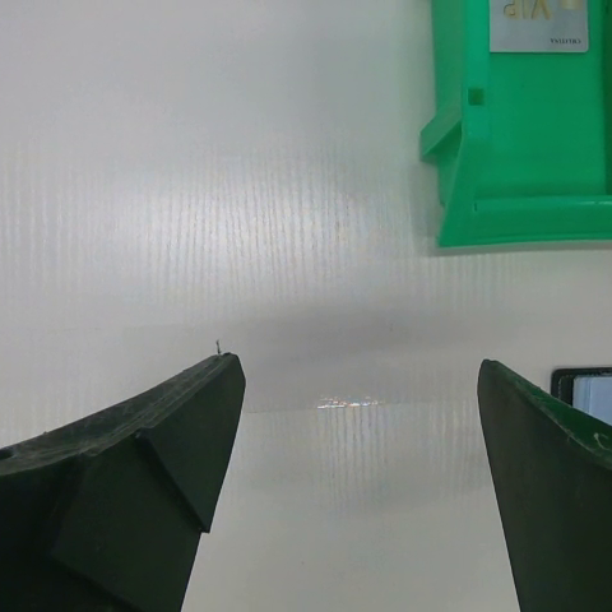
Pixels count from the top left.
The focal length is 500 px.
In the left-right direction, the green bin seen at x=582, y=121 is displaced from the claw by 0.121 meters to the right.
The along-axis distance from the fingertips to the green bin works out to 0.177 meters.
